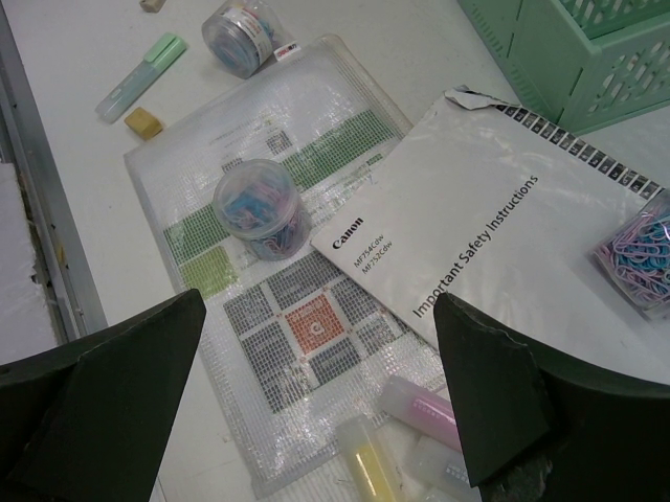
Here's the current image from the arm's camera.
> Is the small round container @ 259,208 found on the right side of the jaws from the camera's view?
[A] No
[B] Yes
A
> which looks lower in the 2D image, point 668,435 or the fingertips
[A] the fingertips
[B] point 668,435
B
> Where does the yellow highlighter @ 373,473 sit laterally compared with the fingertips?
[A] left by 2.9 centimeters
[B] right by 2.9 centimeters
B
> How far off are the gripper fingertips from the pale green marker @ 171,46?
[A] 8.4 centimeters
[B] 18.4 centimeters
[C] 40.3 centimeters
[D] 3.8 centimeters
C
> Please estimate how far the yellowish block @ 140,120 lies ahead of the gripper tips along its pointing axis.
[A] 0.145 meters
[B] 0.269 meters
B
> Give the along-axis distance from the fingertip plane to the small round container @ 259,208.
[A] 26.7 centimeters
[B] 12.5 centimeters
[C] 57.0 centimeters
B
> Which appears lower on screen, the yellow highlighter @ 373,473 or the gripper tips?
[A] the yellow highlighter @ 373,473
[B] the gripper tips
A
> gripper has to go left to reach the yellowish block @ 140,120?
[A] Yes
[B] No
A
